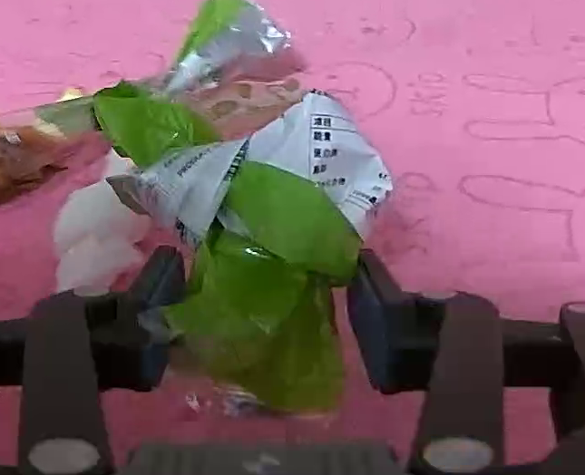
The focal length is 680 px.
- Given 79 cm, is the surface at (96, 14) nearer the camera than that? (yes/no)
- Yes
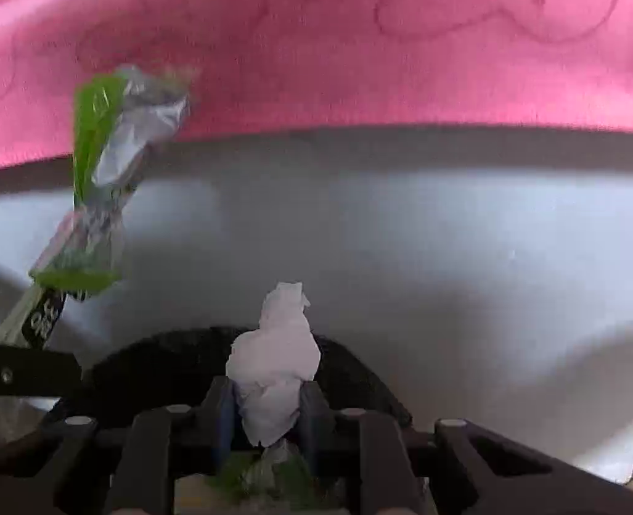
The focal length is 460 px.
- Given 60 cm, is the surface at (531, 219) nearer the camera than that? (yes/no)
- Yes
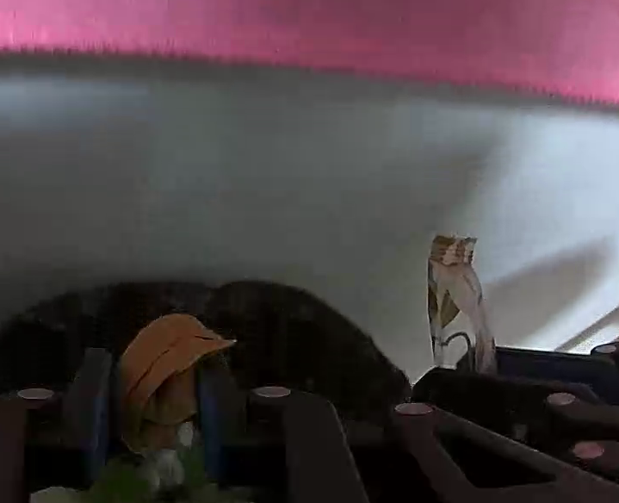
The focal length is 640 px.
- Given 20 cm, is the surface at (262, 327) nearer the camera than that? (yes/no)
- No
